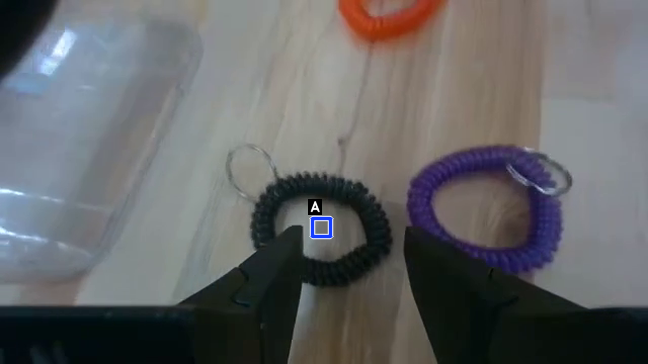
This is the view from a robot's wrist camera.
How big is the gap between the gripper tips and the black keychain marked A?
0.03 metres.

